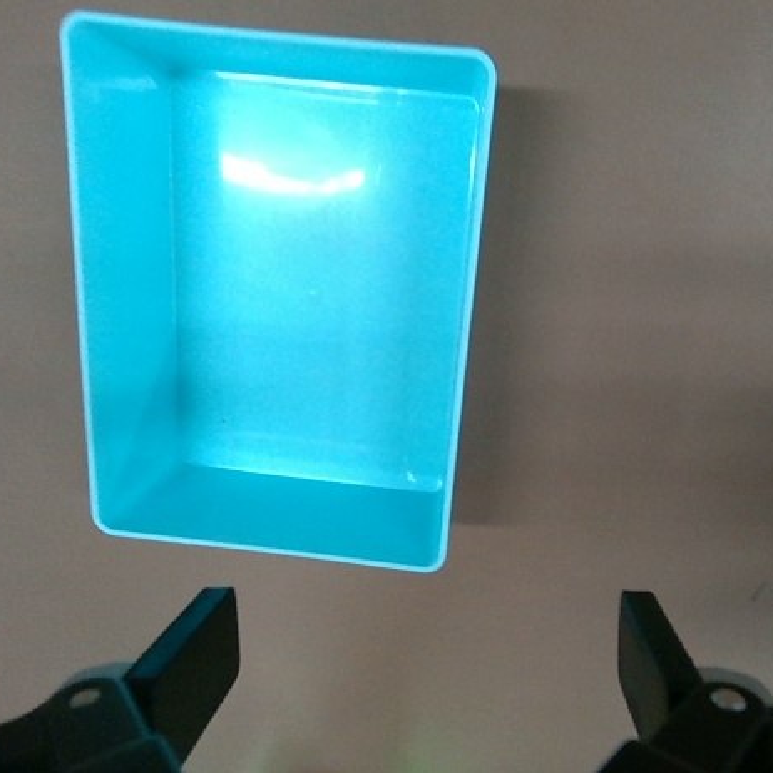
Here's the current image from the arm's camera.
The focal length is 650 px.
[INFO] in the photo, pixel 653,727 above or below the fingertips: Below
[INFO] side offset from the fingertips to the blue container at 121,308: Left 22.3 cm
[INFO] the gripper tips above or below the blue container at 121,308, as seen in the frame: Below
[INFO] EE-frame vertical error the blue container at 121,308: Up 8.8 cm
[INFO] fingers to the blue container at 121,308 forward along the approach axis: 27.6 cm
